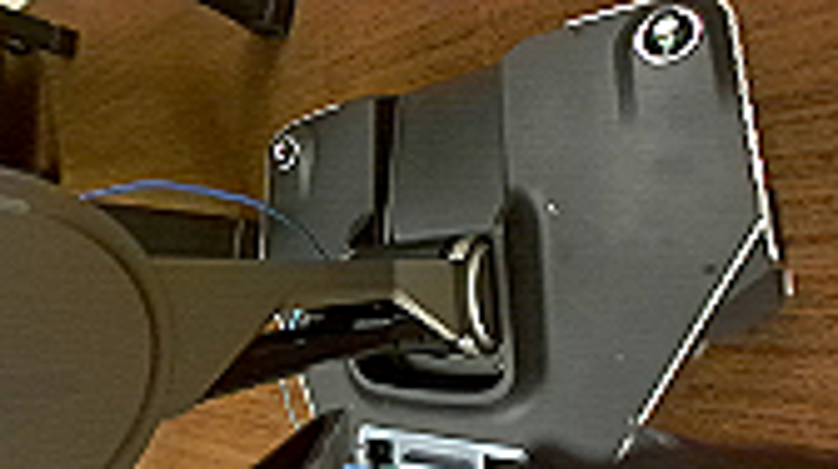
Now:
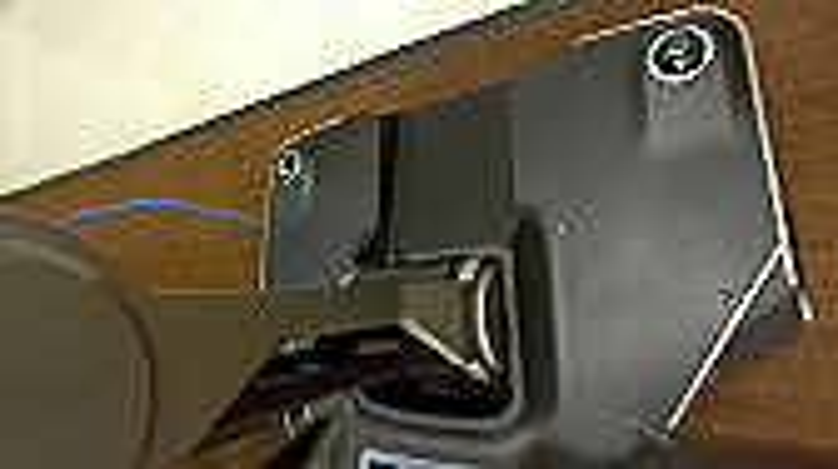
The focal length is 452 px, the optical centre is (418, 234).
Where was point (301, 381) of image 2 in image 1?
[299, 349]
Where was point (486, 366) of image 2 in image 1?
[476, 341]
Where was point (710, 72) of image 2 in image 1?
[696, 52]
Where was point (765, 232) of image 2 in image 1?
[746, 209]
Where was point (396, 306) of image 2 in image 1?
[389, 281]
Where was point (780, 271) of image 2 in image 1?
[760, 248]
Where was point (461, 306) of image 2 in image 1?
[452, 282]
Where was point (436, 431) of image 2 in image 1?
[430, 406]
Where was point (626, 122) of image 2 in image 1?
[614, 102]
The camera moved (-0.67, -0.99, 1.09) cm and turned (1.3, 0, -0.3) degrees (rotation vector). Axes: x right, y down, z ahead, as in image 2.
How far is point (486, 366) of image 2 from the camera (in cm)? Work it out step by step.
Match in image 1: (476, 341)
Lens distortion: small
With the camera's turn undone = (476, 341) rotated by (-1.3, 0, 0.3) degrees = (476, 352)
Disparity in y = 352 - 366 = -14 px
Pixels from centre = 352 - 234 = 118 px
Depth = (focal length * move down - pixels from centre * move ahead) / disparity = (452 * (-0.99) - 118 * 1.09) / (-14) = (-447.48 - 128.62) / (-14) = -576.1 / (-14) = 41.1 cm
